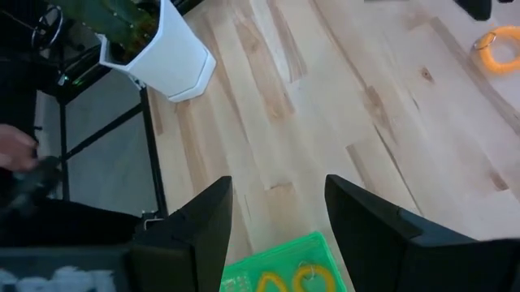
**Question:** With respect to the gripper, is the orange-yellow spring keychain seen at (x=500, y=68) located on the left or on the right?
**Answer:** Going by the photo, right.

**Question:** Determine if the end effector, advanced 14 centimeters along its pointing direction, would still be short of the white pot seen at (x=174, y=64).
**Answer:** yes

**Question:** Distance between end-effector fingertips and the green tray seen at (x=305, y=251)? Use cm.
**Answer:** The green tray seen at (x=305, y=251) is 27 centimeters away.

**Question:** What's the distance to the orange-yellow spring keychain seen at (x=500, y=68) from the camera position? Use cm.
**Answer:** Estimated at 30 centimeters.

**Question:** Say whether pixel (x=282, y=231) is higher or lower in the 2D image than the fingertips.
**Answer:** In the 2D image, pixel (x=282, y=231) appears lower than the fingertips.

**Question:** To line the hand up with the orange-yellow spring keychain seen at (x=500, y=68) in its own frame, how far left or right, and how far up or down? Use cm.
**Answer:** In the end effector's frame, pointing the fingers straight at the orange-yellow spring keychain seen at (x=500, y=68) calls for a shift of 26 centimeters to the right and 3 centimeters up.

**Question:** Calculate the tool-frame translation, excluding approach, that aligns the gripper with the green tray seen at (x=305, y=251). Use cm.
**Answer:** Aligning the claw with the green tray seen at (x=305, y=251) in the gripper frame takes 5 centimeters to the right and 19 centimeters down.

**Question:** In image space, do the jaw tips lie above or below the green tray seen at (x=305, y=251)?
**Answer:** The jaw tips appear above the green tray seen at (x=305, y=251) in the 2D image.

